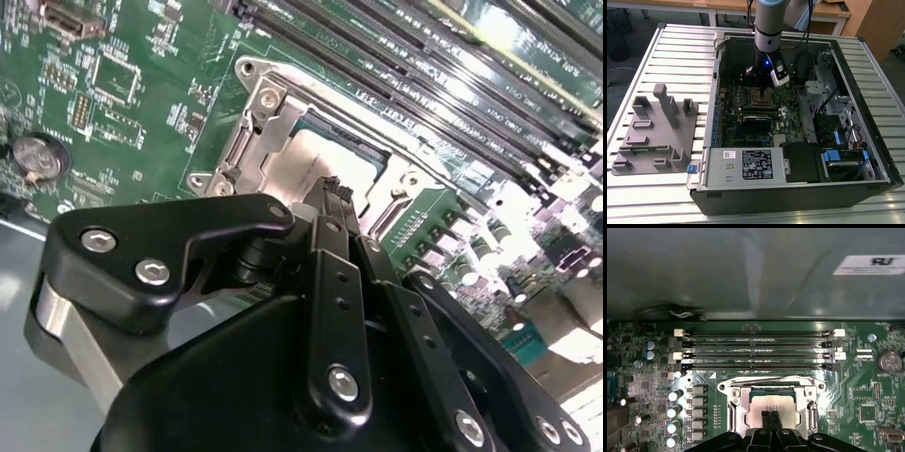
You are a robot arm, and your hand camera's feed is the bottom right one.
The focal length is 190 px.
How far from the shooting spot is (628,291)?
112 mm

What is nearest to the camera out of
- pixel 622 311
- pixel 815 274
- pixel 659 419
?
pixel 815 274

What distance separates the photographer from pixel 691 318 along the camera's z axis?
176 millimetres

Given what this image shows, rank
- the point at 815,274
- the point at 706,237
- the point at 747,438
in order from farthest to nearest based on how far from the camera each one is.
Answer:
the point at 747,438 → the point at 815,274 → the point at 706,237

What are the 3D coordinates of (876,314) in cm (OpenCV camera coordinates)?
(10.7, -2.5, 16.1)

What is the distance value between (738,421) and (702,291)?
11.8cm

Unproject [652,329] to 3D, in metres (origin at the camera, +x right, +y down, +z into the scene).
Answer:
(-0.101, -0.013, 0.180)

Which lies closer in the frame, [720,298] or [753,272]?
[753,272]

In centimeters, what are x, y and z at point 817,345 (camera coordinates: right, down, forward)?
(6.0, 0.3, 17.7)

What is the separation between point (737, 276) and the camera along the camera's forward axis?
92 mm

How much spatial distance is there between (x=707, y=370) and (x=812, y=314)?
0.11 m

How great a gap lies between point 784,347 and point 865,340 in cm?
8.2

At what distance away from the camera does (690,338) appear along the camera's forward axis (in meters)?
0.17

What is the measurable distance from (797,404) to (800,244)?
0.14 meters

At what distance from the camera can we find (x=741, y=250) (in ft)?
0.23

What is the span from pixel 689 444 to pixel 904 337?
233mm

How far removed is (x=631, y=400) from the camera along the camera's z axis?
0.556ft

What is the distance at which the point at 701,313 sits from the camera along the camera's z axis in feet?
0.56

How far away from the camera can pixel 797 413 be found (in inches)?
6.61

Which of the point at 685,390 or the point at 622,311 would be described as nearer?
the point at 622,311

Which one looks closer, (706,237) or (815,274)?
(706,237)

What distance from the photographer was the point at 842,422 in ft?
0.57

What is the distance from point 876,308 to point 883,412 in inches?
4.09
